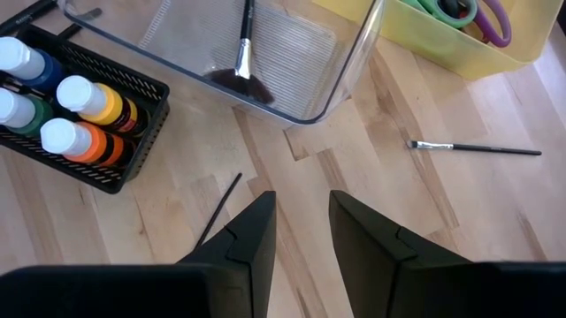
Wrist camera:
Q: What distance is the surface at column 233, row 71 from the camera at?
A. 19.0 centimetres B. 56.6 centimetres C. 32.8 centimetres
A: C
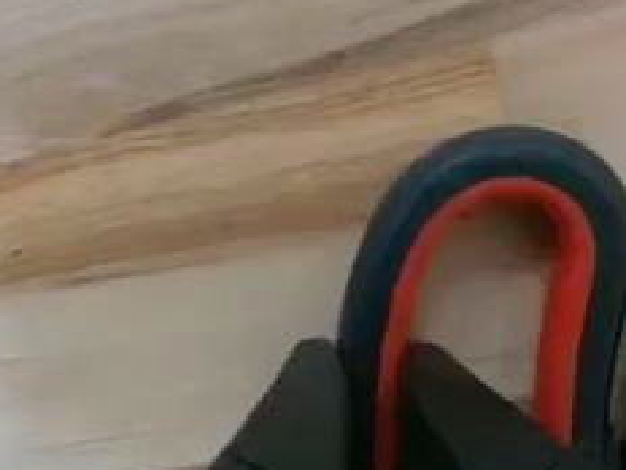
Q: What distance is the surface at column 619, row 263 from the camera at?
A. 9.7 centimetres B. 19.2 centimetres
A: A
